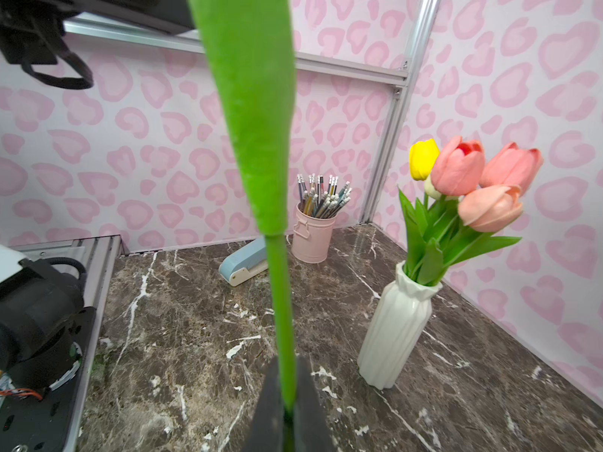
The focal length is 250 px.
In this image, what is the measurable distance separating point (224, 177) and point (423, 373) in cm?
54.9

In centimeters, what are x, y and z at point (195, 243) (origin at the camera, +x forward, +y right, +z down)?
(66.7, -28.8, 4.5)

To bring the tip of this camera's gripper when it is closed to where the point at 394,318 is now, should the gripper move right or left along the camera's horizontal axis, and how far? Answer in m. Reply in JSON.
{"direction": "right", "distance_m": 0.119}

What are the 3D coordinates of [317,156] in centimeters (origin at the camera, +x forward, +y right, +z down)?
(71.2, 4.3, -18.1)

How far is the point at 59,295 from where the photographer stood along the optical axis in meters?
0.265

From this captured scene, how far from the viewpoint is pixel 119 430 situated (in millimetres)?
281

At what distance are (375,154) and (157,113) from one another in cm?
60.0

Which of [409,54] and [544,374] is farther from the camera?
[409,54]

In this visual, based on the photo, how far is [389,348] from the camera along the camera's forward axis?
33.8cm

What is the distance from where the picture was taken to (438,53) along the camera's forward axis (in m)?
0.639

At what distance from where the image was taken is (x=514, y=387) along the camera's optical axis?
1.391 ft

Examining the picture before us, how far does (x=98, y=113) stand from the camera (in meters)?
0.459

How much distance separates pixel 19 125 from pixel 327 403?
2.188ft

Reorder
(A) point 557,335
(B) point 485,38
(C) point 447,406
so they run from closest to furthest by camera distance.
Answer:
(C) point 447,406
(A) point 557,335
(B) point 485,38

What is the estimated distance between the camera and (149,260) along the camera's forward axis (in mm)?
520

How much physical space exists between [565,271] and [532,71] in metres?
0.345

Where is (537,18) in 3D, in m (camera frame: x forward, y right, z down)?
(0.483, 0.421, -0.348)

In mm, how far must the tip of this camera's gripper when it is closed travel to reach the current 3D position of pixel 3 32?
228

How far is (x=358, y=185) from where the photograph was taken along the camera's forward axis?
0.825m

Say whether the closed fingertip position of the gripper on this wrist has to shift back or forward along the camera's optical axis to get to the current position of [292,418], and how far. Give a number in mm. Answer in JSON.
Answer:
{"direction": "back", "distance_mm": 22}

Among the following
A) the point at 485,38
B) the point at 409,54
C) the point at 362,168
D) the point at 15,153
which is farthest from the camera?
the point at 362,168

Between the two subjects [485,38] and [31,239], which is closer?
[31,239]

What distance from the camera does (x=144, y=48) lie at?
17.56 inches

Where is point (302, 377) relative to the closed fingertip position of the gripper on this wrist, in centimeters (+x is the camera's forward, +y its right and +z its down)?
(-1.4, 0.6, -0.6)

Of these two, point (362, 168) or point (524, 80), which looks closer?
point (524, 80)

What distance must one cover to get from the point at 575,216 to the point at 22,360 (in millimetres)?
804

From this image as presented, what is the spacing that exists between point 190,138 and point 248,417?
505mm
